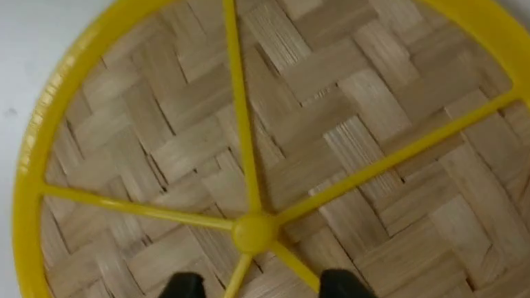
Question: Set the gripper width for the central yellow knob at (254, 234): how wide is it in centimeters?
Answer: Roughly 1.5 cm.

